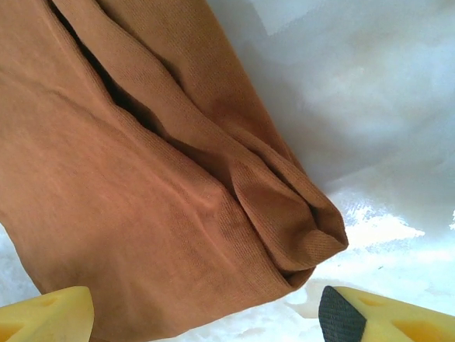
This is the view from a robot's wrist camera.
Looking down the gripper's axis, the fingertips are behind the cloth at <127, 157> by 0.082 m.
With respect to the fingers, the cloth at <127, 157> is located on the left.
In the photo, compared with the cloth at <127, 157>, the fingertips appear lower.
